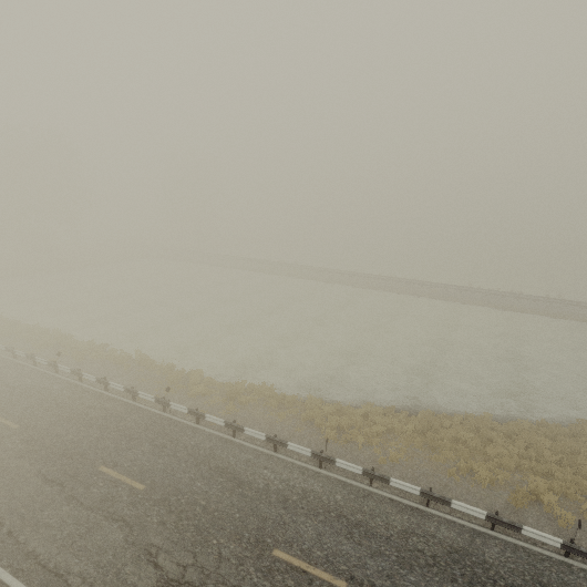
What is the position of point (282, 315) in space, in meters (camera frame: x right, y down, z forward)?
(-0.90, 2.09, 33.29)

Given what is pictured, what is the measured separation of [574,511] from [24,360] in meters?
28.3

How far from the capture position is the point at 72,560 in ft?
32.7

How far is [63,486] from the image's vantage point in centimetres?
1247

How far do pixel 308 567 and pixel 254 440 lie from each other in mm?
6092

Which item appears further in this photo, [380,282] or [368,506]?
[380,282]

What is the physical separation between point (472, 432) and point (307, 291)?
1087 inches

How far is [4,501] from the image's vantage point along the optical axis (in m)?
12.0

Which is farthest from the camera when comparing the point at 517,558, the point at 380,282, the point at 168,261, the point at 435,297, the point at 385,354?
the point at 168,261

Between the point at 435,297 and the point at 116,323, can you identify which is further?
the point at 435,297

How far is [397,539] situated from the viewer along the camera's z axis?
10296 millimetres

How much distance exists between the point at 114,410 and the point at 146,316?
52.9 ft

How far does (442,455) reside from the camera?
14131 millimetres

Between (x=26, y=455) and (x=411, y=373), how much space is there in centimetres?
1946

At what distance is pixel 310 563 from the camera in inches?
380

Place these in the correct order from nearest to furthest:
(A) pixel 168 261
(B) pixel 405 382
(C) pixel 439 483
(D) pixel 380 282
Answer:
(C) pixel 439 483 < (B) pixel 405 382 < (D) pixel 380 282 < (A) pixel 168 261

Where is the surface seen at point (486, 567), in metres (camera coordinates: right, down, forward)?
(5.51, 7.81, 9.43)

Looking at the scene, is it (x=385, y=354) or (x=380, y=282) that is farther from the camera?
(x=380, y=282)
